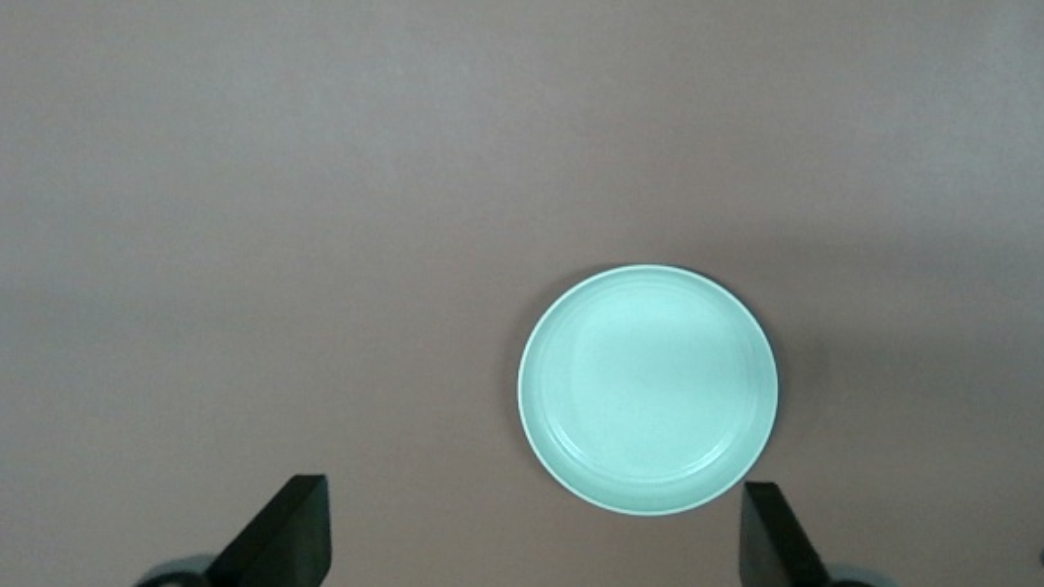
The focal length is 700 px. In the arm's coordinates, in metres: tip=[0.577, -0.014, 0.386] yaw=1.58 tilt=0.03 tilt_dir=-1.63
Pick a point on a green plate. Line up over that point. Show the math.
Green plate: pixel (648, 388)
Where the gripper would land: (584, 290)
Gap right in the picture: about 0.049 m
Gap up in the picture: about -0.081 m
Picture right, in the arm's axes = (cos(yaw), sin(yaw)) = (cos(1.58), sin(1.58)) = (-0.009, 1.000)
Picture up, in the arm's axes = (-sin(yaw), cos(yaw)) = (-1.000, -0.009)
Move = gap right * picture right + gap up * picture up = 0.049 * (-0.009, 1.000) + (-0.081) * (-1.000, -0.009) = (0.081, 0.050) m
New position = tip + move = (0.577, -0.014) + (0.081, 0.050) = (0.658, 0.036) m
Distance to move = sqrt(0.081^2 + 0.050^2) = 0.095 m
Lined up before moving (within 0.02 m)? 0.095 >= 0.02, so no
